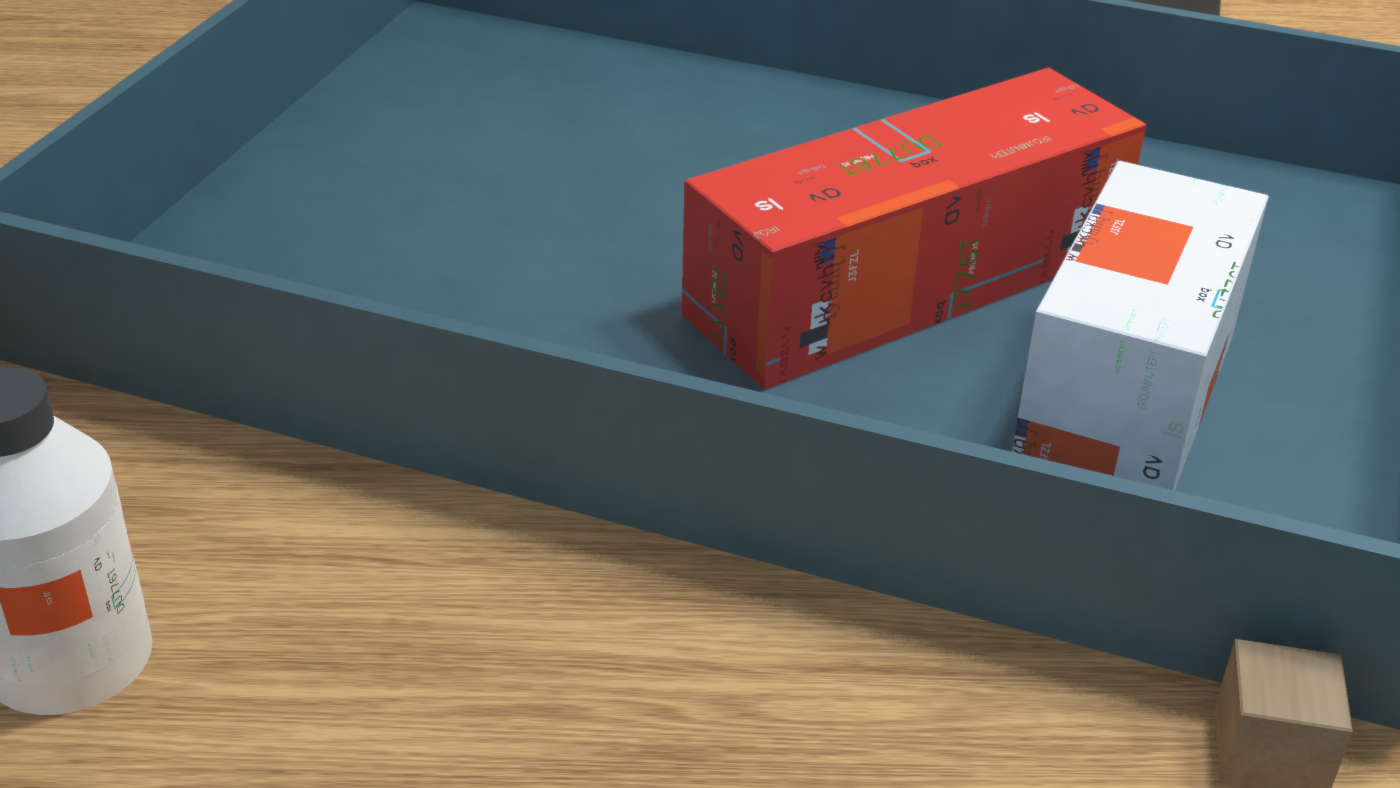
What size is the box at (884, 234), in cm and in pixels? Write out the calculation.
Actual size ≈ 22.5 cm
Edge pixels: (682, 297), (1139, 156)
Size in the image = sqrt((1139 - 682)^2 + (297 - 156)^2) = 478 px
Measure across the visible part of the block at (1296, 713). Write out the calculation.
Actual size ≈ 4.5 cm
Edge pixels: (1215, 713), (1349, 713)
Size in the image = 1349 - 1215 = 134 px
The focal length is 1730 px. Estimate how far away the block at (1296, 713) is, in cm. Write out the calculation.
Depth = focal length * actual size / size in the image = 1730 * 4.5 / 134 = 58.1 cm
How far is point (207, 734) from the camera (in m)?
0.591
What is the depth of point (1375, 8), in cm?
108.3
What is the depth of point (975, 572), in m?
0.632
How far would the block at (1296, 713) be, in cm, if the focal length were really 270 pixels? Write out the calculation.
Depth = focal length * actual size / size in the image = 270 * 4.5 / 134 = 9.1 cm
